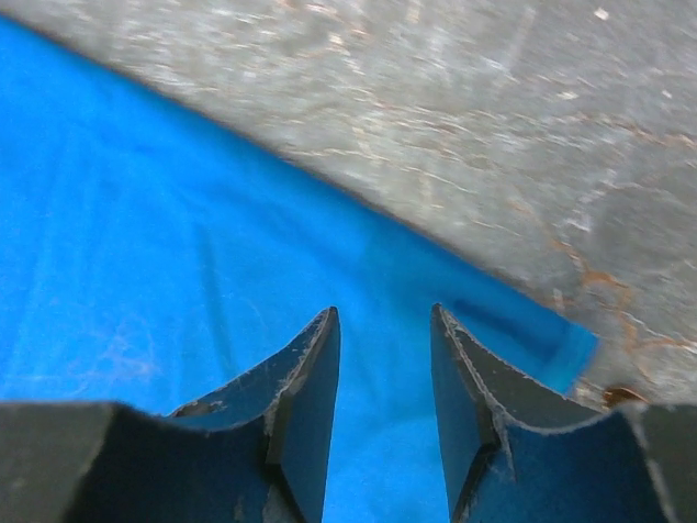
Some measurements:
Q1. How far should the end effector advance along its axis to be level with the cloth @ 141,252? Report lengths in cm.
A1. 6.5

